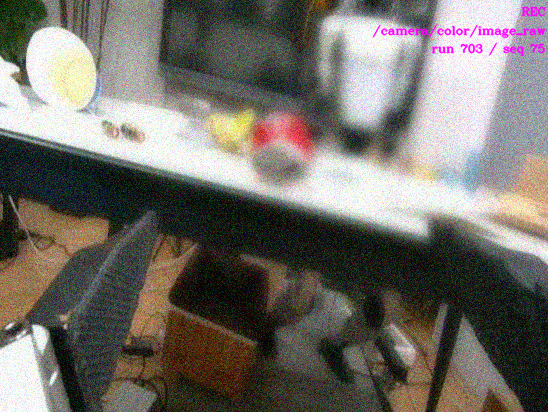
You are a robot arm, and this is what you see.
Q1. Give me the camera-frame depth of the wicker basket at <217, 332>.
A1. Approximately 999 mm.

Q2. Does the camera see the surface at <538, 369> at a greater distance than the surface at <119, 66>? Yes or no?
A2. No.

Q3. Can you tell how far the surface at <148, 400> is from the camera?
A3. Approximately 1026 mm.

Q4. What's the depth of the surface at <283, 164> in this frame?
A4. Approximately 299 mm.

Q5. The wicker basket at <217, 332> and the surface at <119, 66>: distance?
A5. Approximately 2190 mm.

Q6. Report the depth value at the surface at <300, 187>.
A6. Approximately 320 mm.

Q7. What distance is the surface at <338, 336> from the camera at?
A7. Approximately 1302 mm.

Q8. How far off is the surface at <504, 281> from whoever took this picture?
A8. Approximately 86 mm.

